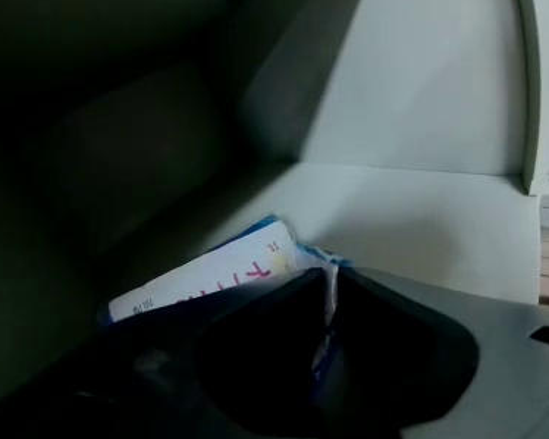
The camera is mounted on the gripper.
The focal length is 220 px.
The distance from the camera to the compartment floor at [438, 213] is 0.115 m.
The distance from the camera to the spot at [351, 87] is 0.151 m.
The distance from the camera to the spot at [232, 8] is 0.178 m.
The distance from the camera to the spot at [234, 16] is 0.186 m.
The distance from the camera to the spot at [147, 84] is 0.276 m.
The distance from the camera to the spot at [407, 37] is 0.092 m.
